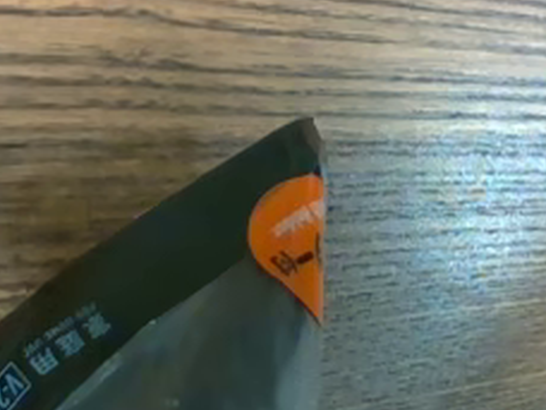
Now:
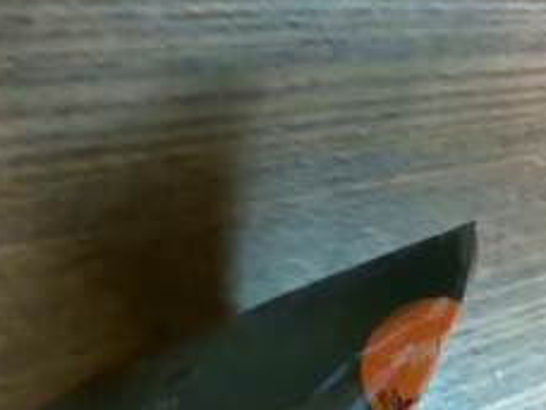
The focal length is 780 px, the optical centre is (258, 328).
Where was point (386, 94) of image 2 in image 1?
out of view
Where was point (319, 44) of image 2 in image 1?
out of view
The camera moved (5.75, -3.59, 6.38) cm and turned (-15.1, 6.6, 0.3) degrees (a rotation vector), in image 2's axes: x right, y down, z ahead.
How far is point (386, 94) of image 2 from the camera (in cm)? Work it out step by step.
Match in image 1: out of view, so can't triangulate
Estimated depth ≈ 10.7 cm
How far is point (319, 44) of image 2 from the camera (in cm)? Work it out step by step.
Match in image 1: out of view, so can't triangulate
Estimated depth ≈ 9.8 cm
